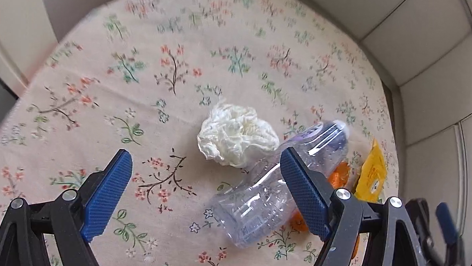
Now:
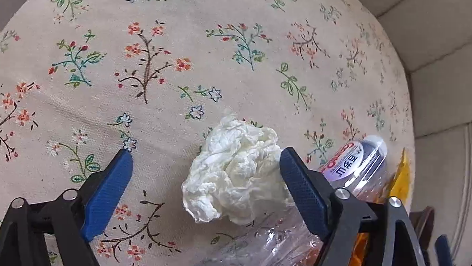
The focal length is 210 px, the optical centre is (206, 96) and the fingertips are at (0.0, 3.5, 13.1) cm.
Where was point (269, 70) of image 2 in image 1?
[254, 77]
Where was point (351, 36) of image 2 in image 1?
[322, 53]
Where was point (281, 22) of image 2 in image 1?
[262, 45]
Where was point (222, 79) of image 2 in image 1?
[222, 82]
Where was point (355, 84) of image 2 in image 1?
[324, 88]
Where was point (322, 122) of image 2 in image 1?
[294, 113]
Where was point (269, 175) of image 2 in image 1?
[253, 134]
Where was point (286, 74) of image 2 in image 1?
[266, 80]
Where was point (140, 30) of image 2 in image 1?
[168, 50]
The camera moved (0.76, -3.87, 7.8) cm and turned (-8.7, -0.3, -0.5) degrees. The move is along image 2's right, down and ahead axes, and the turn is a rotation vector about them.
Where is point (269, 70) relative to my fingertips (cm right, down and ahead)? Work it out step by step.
Match in image 1: (254, 77)
Lens distortion: small
With the camera's turn undone = (254, 77) rotated by (8.7, 0.3, 0.5) degrees = (257, 45)
Disparity in y = 45 - 70 = -25 px
Pixels from centre = 45 - 96 = -51 px
Depth = (focal length × move down - pixels from centre × move ahead) / disparity = (210 × (-3.87) - (-51) × 7.8) / (-25) = (-812.7 - (-397.8)) / (-25) = -414.9 / (-25) = 16.6 cm
Right of the camera ≈ 5.2 cm
Down from the camera ≈ -2.1 cm
From the fingertips = (right, down, depth) - fingertips = (5.2, -2.1, 16.6) - (0.0, 3.5, 13.1) = (5.2, -5.6, 3.5) cm
Between the fingers? no
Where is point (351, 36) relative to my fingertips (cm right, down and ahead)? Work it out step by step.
Match in image 1: (322, 53)
Lens distortion: too large to triangulate
Depth ≈ 22.9 cm
Right of the camera ≈ 20.0 cm
Down from the camera ≈ -8.3 cm
From the fingertips = (right, down, depth) - fingertips = (20.0, -8.3, 22.9) - (0.0, 3.5, 13.1) = (20.0, -11.8, 9.8) cm
Between the fingers? no
